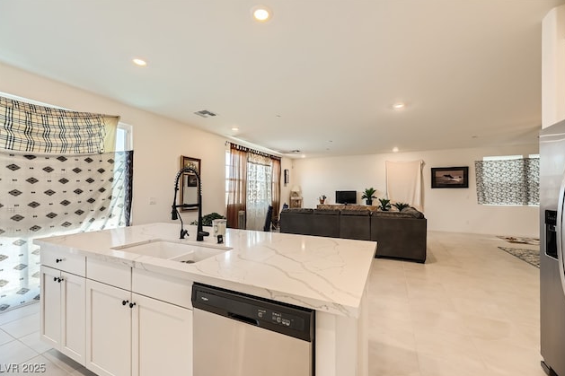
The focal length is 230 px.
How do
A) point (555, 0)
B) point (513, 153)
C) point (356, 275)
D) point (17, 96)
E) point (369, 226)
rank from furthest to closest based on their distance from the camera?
point (513, 153) > point (369, 226) > point (17, 96) > point (555, 0) > point (356, 275)

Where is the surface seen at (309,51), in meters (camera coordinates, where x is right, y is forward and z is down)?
(0.24, 2.10, -1.23)

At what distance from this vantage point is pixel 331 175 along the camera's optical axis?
8534mm

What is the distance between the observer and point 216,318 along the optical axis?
1.01 m

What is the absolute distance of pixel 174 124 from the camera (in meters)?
4.21

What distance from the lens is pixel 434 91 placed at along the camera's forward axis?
9.52ft

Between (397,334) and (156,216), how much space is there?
146 inches

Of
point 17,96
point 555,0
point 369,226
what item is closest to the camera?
point 555,0

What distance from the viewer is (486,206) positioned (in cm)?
657

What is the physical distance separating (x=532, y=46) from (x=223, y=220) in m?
3.01

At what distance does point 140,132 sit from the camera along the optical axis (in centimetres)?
365

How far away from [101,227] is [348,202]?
681cm

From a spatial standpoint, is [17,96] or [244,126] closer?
[17,96]

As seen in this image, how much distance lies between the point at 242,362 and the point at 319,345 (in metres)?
0.34

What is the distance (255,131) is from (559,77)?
416cm

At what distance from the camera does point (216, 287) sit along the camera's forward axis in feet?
3.38

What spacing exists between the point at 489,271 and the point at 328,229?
2.53 meters

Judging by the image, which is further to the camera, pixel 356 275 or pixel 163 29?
pixel 163 29

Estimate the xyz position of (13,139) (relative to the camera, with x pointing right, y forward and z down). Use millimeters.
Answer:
(-2742, 2366, -496)

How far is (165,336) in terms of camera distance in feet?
3.91

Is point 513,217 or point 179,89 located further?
point 513,217

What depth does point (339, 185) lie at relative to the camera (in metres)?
8.39

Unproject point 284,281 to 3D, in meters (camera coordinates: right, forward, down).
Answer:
(0.01, 0.97, 0.39)
